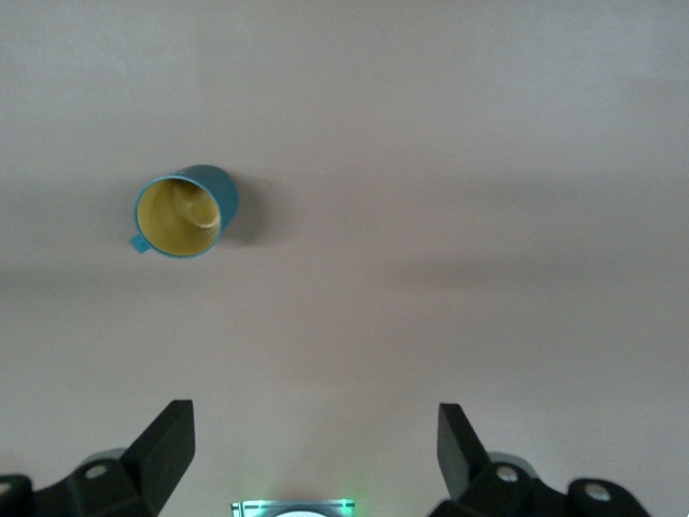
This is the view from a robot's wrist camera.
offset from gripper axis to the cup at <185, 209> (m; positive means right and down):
-0.176, -0.081
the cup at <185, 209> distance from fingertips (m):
0.389
